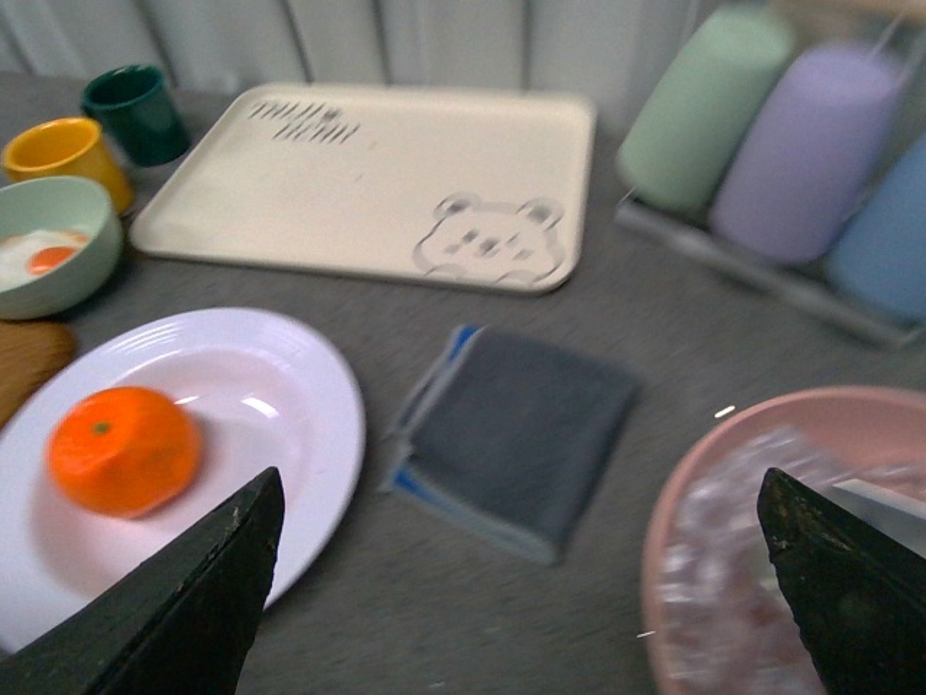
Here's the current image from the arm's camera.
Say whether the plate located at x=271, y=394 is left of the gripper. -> yes
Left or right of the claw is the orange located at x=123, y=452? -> left
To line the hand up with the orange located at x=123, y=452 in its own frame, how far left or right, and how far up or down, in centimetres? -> left by 18.5 centimetres, then down by 12.3 centimetres
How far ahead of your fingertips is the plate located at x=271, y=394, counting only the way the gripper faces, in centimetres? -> ~23.5 centimetres
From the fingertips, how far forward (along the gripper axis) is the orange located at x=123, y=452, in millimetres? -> ~156 millimetres
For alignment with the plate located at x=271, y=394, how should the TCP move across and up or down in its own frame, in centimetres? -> left by 13.4 centimetres, then down by 14.0 centimetres
